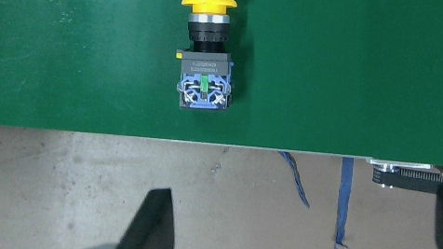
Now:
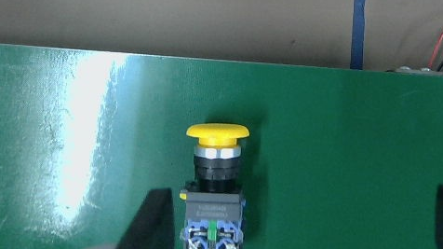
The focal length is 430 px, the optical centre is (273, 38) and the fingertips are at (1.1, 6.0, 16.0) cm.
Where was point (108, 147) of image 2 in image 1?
[112, 20]
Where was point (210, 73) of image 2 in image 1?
out of view
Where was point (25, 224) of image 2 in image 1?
[42, 85]
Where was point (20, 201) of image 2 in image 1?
[37, 67]
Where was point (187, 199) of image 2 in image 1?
[182, 57]
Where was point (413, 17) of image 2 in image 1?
out of view
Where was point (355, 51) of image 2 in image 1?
out of view
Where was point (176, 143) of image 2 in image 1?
[173, 16]
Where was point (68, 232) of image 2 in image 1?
[79, 92]
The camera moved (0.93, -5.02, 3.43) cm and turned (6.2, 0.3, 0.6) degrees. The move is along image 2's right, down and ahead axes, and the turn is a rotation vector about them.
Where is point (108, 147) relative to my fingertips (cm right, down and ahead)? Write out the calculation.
Same point in image 1: (112, 20)
Lens distortion: small
With the camera's turn undone = (112, 20) rotated by (-6.2, -0.3, -0.6) degrees = (109, 68)
Disparity in y = 68 - 147 = -79 px
Pixels from centre = 68 - 38 = 30 px
Depth = (focal length * move down - pixels from centre * move ahead) / disparity = (430 * (-5.02) - 30 * 3.43) / (-79) = (-2158.6 - 102.9) / (-79) = -2261.5 / (-79) = 28.6 cm
Right of the camera = (x - centre x) * depth / focal length = (108 - 273) * 28.6 / 430 = -11.0 cm
Down from the camera = (y - centre y) * depth / focal length = (147 - 38) * 28.6 / 430 = 7.2 cm
From the fingertips = (right, down, depth) - fingertips = (-11.0, 7.2, 28.6) - (1.1, 6.0, 16.0) = (-12.1, 1.2, 12.6) cm
Between the fingers? no
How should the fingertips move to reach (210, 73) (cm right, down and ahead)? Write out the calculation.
Same point in image 1: out of view, so can't triangulate
Depth by eye ~ 29.4 cm
Right of the camera = (x - centre x) * depth / focal length = (210 - 273) * 29.4 / 430 = -4.3 cm
Down from the camera = (y - centre y) * depth / focal length = (73 - 38) * 29.4 / 430 = 2.4 cm
From the fingertips = (right, down, depth) - fingertips = (-4.3, 2.4, 29.4) - (1.1, 6.0, 16.0) = (-5.4, -3.6, 13.4) cm
Between the fingers? no
